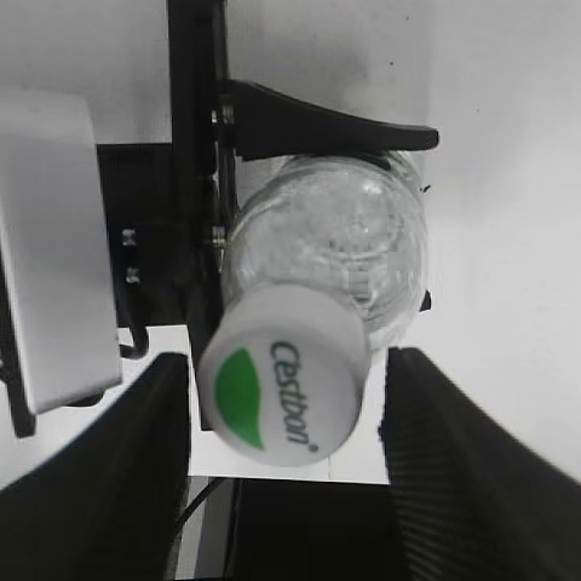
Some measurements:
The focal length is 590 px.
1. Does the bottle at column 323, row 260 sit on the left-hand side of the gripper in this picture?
No.
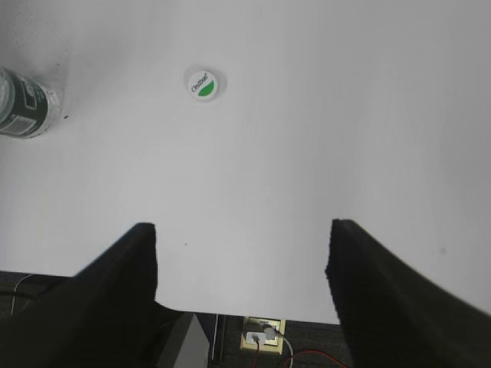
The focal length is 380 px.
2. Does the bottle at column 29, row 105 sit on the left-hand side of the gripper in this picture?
Yes.
